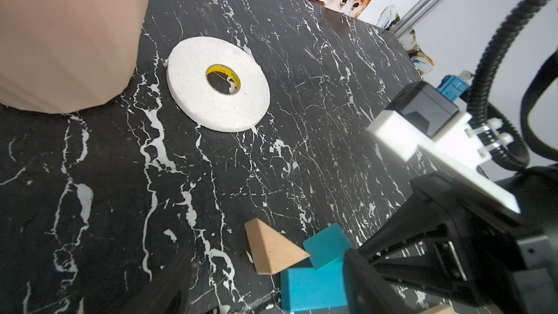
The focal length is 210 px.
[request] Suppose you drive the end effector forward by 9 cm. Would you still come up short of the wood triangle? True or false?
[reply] False
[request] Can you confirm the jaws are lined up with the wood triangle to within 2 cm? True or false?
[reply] False
